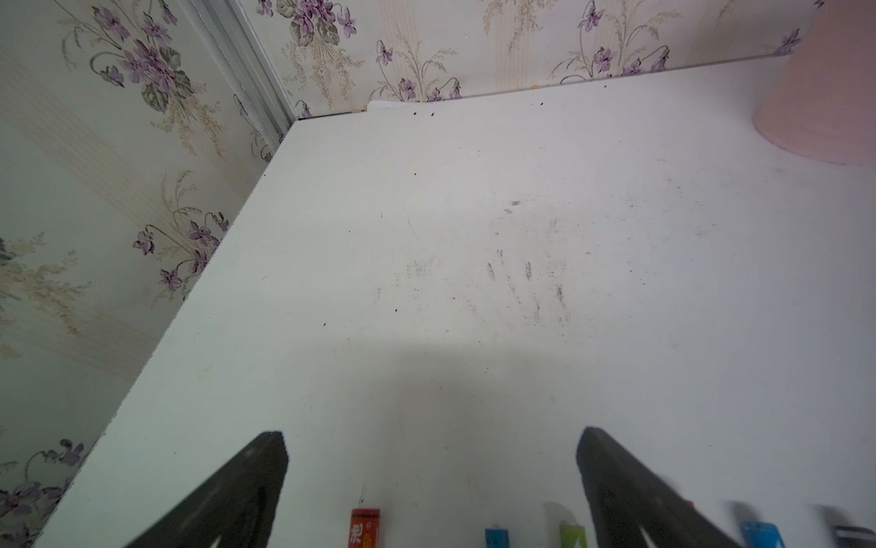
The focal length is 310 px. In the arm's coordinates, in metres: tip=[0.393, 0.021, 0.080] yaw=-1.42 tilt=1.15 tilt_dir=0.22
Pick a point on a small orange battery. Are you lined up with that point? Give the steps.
Small orange battery: pixel (366, 516)
Where the gripper would land if lowered vertically: (461, 477)
Offset right in the image ≈ -0.044 m
Offset up in the image ≈ -0.015 m
Image right, in the arm's axes = (cos(yaw), sin(yaw)) = (cos(-1.42), sin(-1.42)) = (0.150, -0.989)
Image up, in the arm's axes = (-sin(yaw), cos(yaw)) = (0.989, 0.150)
Move = offset right × image right + offset up × image up = -0.044 × (0.150, -0.989) + (-0.015) × (0.989, 0.150) = (-0.021, 0.041) m
Target = tip + move = (0.393, 0.021) + (-0.021, 0.041) = (0.372, 0.062) m
Distance to move = √((-0.021)² + 0.041²) = 0.046 m
Lined up (within 0.02 m)? 0.046 ≥ 0.02, so no
